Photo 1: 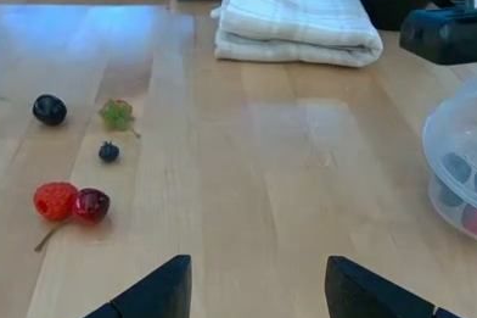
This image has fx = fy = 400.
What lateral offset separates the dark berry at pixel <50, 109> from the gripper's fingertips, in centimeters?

Compared with the fingertips, the dark berry at pixel <50, 109> sits off to the side by 15.0 cm to the left.

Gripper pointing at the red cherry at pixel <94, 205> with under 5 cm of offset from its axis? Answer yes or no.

No.

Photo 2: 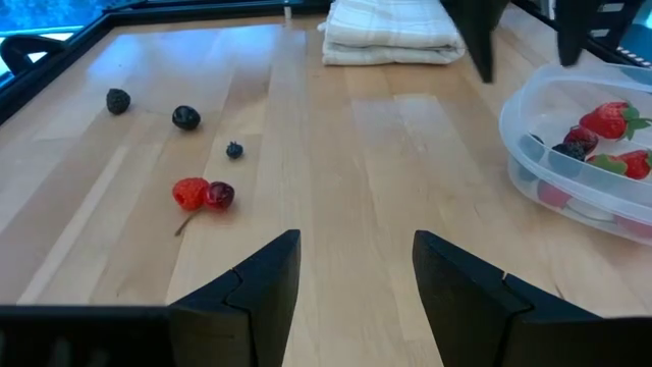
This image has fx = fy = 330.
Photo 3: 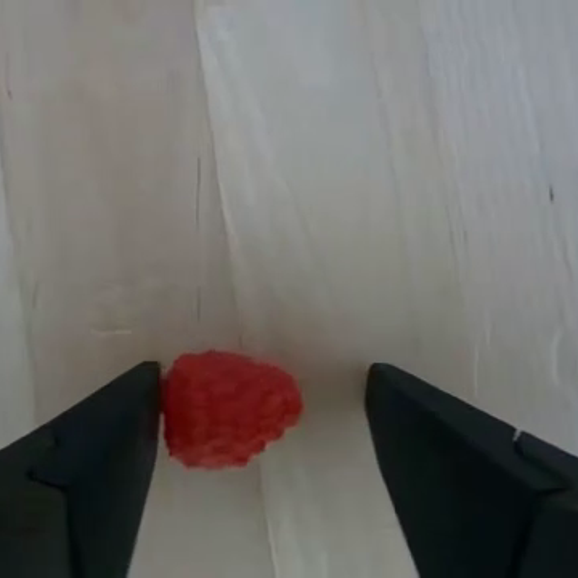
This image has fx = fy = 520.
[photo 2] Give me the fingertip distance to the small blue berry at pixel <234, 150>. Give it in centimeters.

The gap from the gripper tips to the small blue berry at pixel <234, 150> is around 21.2 cm.

